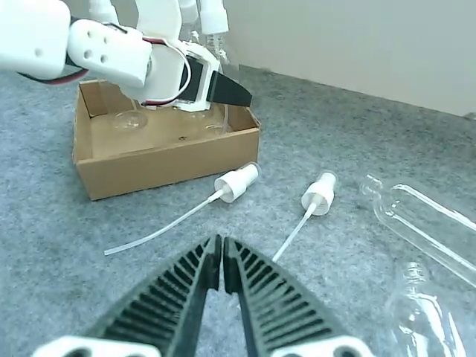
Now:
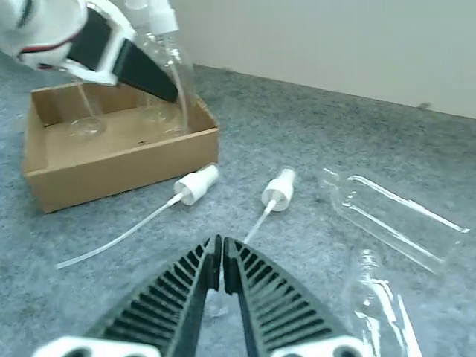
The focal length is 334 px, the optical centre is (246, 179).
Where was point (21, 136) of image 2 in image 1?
[69, 126]
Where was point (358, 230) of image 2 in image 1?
[401, 242]
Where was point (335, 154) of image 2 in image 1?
[376, 160]
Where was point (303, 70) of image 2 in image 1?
[344, 73]
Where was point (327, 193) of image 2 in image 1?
[368, 200]
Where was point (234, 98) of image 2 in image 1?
[273, 99]
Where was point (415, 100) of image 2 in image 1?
[461, 109]
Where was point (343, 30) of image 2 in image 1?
[391, 35]
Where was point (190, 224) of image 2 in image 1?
[229, 222]
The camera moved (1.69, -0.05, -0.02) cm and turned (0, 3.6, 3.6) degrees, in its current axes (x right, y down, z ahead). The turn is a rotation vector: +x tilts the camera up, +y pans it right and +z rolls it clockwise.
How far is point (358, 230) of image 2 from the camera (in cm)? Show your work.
In image 1: (401, 242)
Lens distortion: small
Without the rotation = (401, 242) rotated by (0, -3.6, -3.6) degrees = (380, 231)
Shift in x = 380 - 358 = 22 px
Pixels from centre = 380 - 246 = 134 px
Depth = (focal length * move right - pixels from centre * move ahead) / shift = (334 * 1.69 - 134 * (-0.02)) / 22 = (564.46 - (-2.68)) / 22 = 567.14 / 22 = 25.8 cm
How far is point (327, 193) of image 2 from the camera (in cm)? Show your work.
In image 1: (368, 200)
Lens distortion: small
Without the rotation = (368, 200) rotated by (0, -3.6, -3.6) degrees = (346, 193)
Shift in x = 346 - 327 = 19 px
Pixels from centre = 346 - 246 = 100 px
Depth = (focal length * move right - pixels from centre * move ahead) / shift = (334 * 1.69 - 100 * (-0.02)) / 19 = (564.46 - (-2)) / 19 = 566.46 / 19 = 29.8 cm
